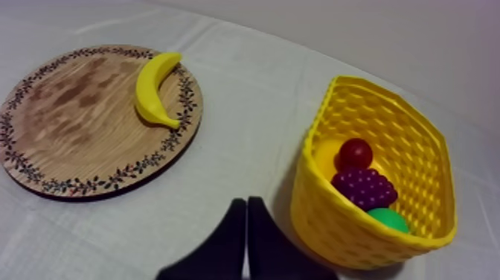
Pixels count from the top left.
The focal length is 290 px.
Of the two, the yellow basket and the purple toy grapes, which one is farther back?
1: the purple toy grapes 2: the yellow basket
2
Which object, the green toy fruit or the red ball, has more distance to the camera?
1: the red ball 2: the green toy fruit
1
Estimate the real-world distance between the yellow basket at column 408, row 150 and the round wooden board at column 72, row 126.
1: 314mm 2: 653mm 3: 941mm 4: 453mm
4
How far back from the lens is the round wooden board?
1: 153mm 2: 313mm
2
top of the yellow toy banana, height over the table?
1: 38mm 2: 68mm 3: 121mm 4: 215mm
1
